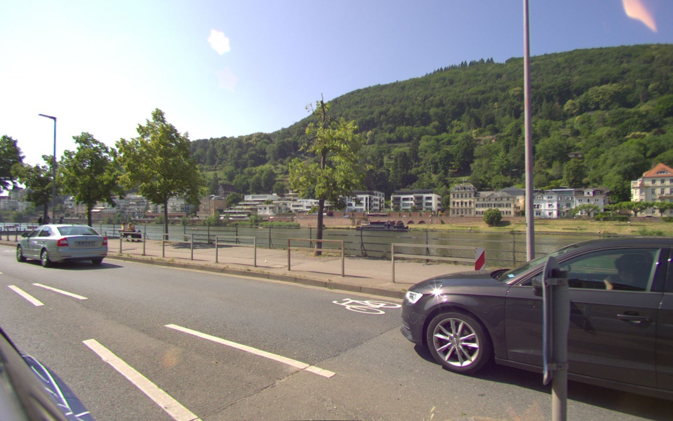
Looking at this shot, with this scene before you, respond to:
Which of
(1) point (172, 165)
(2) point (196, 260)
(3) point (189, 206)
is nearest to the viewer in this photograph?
(2) point (196, 260)

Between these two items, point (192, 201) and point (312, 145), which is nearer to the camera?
point (312, 145)

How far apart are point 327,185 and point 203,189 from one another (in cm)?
1277

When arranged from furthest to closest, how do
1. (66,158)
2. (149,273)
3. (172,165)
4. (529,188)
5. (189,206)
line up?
(66,158) > (189,206) > (172,165) > (149,273) > (529,188)

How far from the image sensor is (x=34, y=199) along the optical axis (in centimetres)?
3599

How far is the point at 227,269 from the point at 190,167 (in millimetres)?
10818

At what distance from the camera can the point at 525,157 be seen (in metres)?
6.55

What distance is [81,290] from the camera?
8.48 m

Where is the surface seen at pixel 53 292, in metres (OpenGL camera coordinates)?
(-6.44, -1.86, -8.11)

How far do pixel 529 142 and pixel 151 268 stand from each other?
1270 centimetres

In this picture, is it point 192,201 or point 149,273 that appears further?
point 192,201

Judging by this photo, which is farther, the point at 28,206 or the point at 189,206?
the point at 28,206

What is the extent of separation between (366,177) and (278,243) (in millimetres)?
4962

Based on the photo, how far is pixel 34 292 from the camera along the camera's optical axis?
795 cm

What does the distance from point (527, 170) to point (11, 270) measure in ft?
53.9

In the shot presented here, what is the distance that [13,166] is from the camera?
41.4m

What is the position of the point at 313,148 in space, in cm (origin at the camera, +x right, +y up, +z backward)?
(-63, 218, -1285)

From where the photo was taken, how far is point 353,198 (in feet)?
46.9

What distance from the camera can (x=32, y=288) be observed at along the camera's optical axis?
28.3 feet

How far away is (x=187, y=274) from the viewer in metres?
11.8

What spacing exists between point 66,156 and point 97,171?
2285 mm

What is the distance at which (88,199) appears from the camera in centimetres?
2881

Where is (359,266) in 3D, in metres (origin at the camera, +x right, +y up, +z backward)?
(0.99, -1.92, -12.18)
